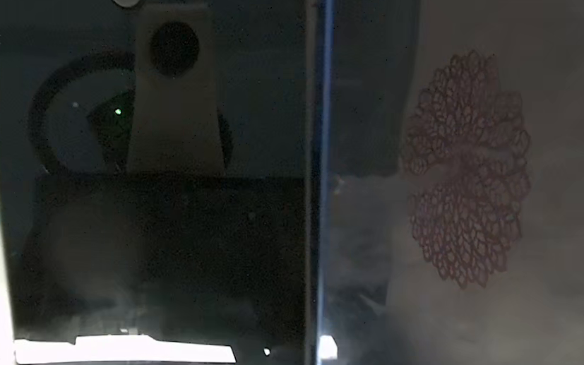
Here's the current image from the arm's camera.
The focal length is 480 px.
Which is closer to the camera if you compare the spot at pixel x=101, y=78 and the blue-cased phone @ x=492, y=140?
The spot at pixel x=101, y=78.
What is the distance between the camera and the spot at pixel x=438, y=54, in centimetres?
12 centimetres.
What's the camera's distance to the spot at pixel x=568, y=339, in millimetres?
141 millimetres.
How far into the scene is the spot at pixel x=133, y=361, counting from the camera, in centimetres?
11 centimetres.
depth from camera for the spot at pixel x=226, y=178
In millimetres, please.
106 millimetres.
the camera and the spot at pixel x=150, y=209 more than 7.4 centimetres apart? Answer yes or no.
Yes.
